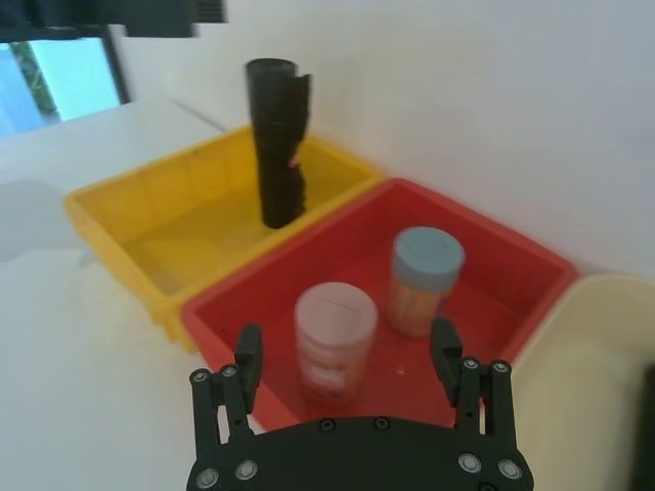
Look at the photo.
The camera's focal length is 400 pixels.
Distance of the spot at pixel (119, 145) from camera < 100cm? Write 1 for yes and 0 for no.
Answer: 1
depth check: the spot at pixel (614, 350) beyond the spot at pixel (175, 137)? Write 1 for yes and 0 for no.
Answer: 0
Tell me the distance from the viewpoint to the spot at pixel (624, 125). In cm, please.
Answer: 26.3cm
Would you say the spot at pixel (161, 174) or the spot at pixel (544, 439) is farther from the camera?
Answer: the spot at pixel (161, 174)
